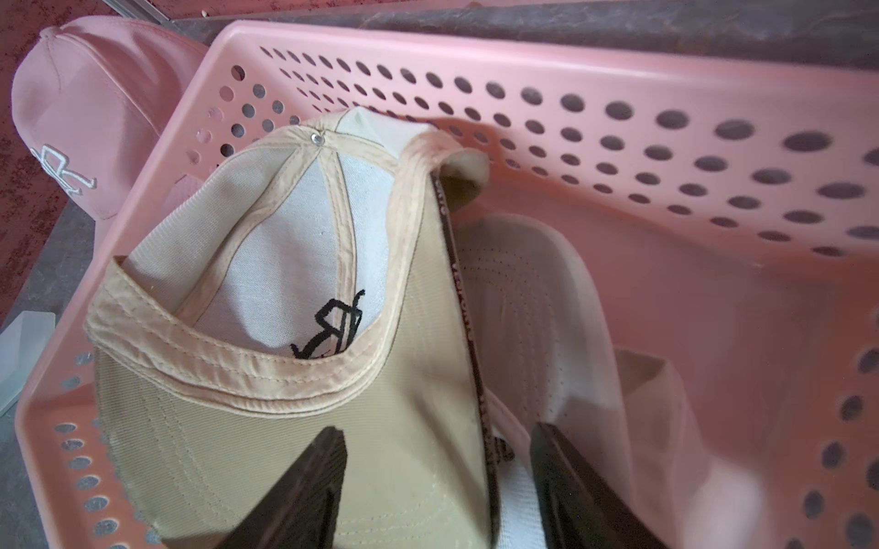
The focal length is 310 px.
Input: Someone meant to say 'the left one' of the baseball cap at pixel column 276, row 321 and the pink cap at pixel column 102, row 78, as the camera sees them, but said 'the right one' by mistake. Which did they intend, the pink cap at pixel column 102, row 78 or the baseball cap at pixel column 276, row 321?
Output: the pink cap
Input: If the pink cap at pixel column 102, row 78 were nudged slightly rightward in the image, would it get farther sideways from the baseball cap at pixel column 276, row 321?
Output: no
